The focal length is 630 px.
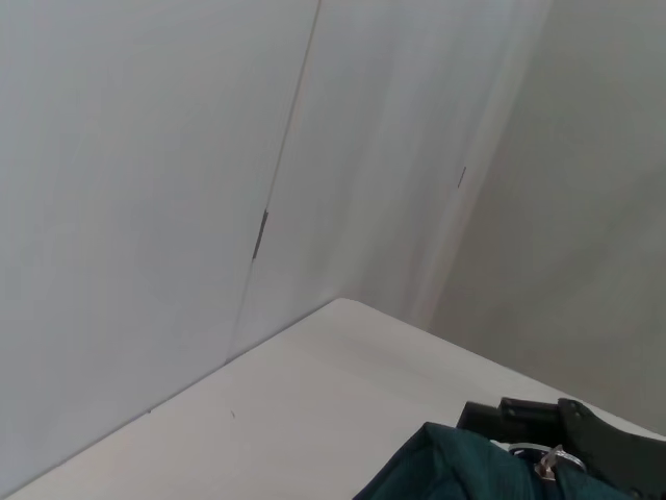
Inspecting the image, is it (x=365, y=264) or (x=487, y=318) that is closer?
(x=365, y=264)

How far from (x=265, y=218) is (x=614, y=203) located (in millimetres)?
1163

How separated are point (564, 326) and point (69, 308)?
1.391 meters

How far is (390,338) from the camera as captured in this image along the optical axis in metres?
0.750

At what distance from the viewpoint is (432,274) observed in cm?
135.1

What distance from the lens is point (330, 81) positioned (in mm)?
504

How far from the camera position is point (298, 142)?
1.625 ft

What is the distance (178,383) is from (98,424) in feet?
0.292

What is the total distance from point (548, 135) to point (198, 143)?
1.248 meters

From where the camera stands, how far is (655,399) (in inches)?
58.47

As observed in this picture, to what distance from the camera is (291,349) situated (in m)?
0.647

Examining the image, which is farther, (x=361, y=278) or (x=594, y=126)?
(x=594, y=126)

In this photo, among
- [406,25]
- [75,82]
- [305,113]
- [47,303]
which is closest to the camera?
[75,82]

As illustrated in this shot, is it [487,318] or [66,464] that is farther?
[487,318]

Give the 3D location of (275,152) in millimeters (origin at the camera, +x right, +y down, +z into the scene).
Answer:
(-38, -74, 468)

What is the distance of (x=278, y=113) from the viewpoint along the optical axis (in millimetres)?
449

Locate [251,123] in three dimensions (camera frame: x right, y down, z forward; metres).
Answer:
(-0.050, -0.086, 0.421)

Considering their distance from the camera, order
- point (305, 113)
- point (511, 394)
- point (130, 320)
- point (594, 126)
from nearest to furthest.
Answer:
point (130, 320), point (305, 113), point (511, 394), point (594, 126)

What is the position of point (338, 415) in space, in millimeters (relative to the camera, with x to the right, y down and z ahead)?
(11, 143, 560)

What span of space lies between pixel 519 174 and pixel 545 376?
0.500 meters

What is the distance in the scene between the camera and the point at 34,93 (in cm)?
26.1

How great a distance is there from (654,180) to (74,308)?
1.364m

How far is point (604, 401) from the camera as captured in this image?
1528mm
